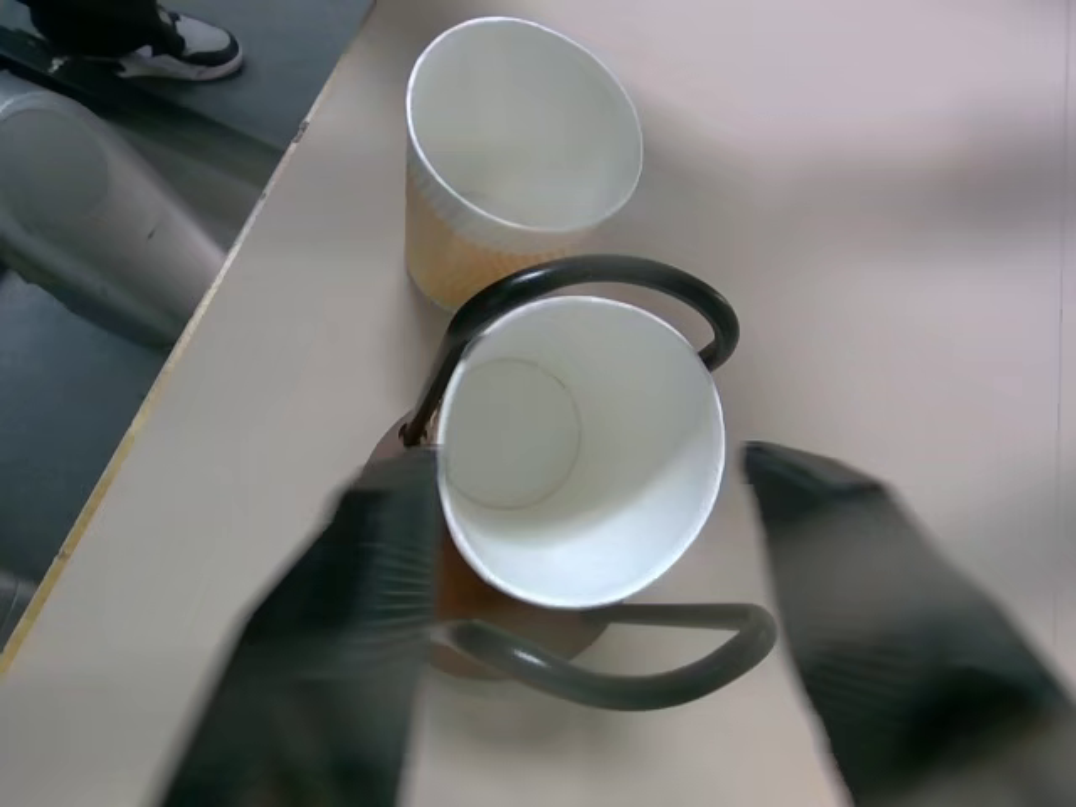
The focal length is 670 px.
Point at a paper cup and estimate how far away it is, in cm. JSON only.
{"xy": [525, 138], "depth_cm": 23.3}
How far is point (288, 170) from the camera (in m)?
0.256
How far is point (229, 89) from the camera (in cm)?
107.9
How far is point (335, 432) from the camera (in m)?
0.236
